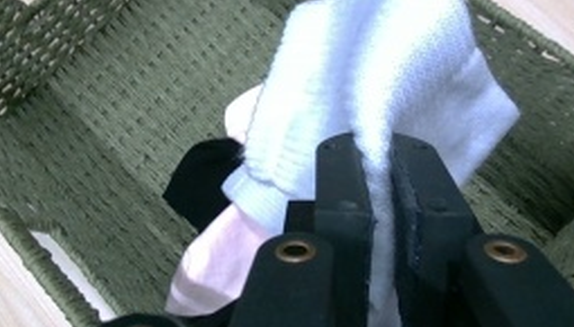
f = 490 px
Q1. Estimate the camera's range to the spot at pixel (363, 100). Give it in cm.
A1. 11.1

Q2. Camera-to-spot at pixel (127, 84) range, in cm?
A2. 40.2

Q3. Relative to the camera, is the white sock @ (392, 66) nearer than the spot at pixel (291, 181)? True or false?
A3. True.

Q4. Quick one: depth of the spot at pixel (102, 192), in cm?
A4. 38.5

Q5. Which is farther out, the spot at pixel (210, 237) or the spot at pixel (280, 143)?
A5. spot at pixel (210, 237)

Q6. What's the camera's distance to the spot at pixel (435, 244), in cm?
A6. 7.6

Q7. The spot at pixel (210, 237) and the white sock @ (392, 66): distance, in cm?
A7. 23.3

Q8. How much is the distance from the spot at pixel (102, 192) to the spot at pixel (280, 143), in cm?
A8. 26.2

